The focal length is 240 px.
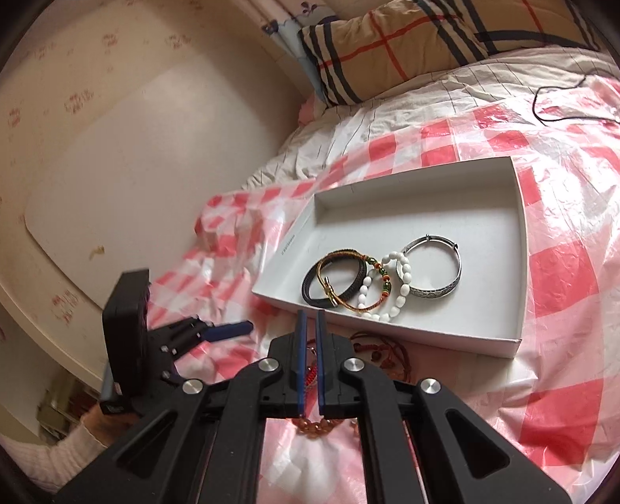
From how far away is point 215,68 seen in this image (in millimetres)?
795

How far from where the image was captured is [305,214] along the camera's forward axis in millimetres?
363

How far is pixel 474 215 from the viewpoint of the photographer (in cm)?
19.7

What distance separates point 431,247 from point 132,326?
0.252 m

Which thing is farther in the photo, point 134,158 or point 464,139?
point 134,158

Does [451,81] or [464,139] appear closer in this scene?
[464,139]

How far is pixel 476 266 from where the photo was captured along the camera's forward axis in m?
0.169

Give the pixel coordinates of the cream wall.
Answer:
(113,131)

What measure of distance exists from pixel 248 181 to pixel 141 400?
70.9 cm

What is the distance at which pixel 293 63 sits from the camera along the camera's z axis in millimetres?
952

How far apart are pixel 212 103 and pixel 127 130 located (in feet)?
1.212

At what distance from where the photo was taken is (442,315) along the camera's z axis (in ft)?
0.541

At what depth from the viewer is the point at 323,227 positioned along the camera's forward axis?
0.359m

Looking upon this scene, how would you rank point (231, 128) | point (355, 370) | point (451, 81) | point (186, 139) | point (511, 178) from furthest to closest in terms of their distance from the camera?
point (231, 128) > point (186, 139) > point (451, 81) > point (511, 178) > point (355, 370)

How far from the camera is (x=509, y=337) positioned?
11.6 centimetres

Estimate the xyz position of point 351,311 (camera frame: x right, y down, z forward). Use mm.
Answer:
(39, 56, 221)

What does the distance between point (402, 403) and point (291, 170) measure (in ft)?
2.347

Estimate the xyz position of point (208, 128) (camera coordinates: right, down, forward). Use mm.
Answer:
(-398, -490, 810)
